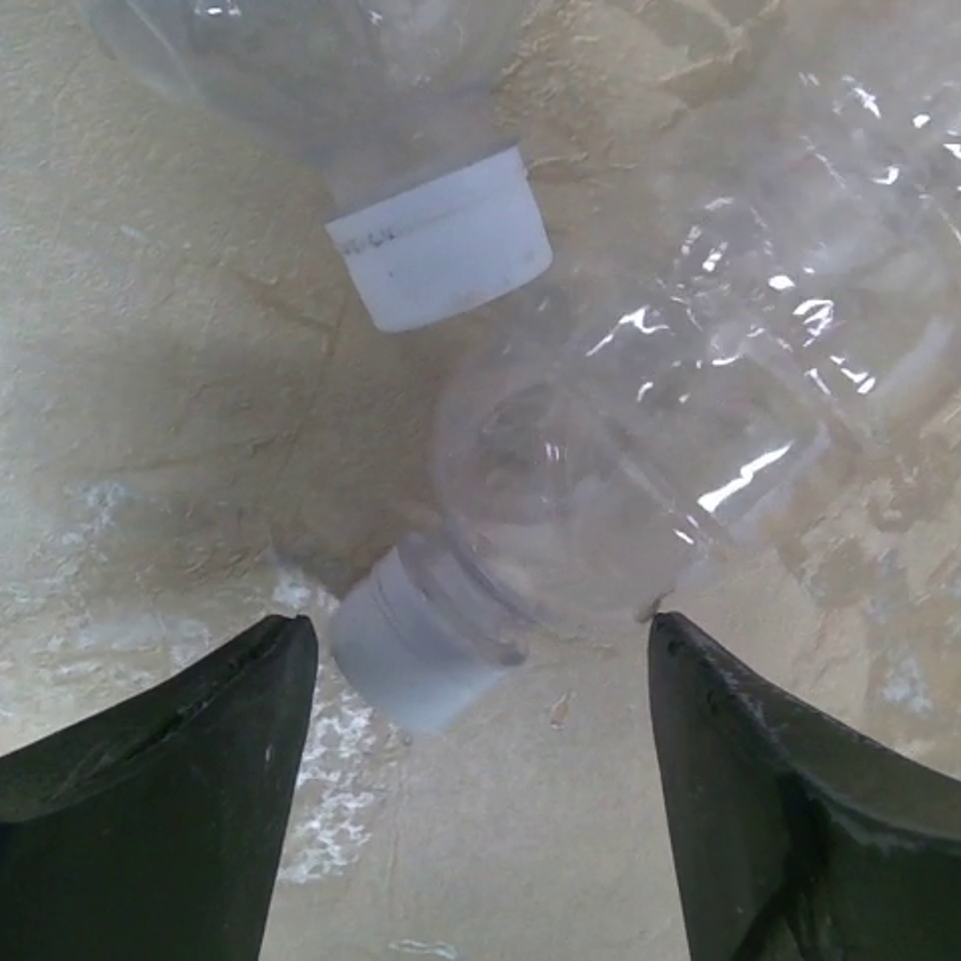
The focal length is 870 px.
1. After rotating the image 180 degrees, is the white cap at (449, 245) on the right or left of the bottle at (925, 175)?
right
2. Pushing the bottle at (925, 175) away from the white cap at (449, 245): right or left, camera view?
right
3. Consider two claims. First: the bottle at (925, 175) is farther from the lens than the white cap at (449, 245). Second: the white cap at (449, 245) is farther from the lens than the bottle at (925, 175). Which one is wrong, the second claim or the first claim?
the second claim
